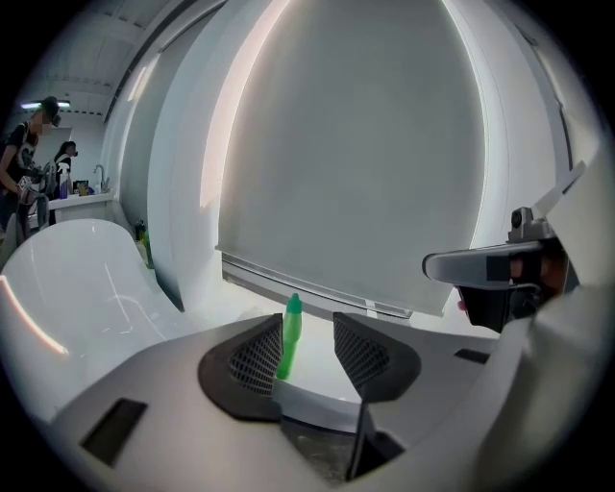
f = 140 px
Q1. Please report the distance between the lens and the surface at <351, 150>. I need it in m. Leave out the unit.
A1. 0.302

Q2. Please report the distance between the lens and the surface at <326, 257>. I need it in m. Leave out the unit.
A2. 0.376

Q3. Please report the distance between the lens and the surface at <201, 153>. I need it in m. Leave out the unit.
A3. 0.326

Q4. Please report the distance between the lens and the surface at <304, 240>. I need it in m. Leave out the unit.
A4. 0.384

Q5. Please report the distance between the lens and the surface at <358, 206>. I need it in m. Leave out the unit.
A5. 0.327

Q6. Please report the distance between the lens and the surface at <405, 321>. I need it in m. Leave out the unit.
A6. 0.480

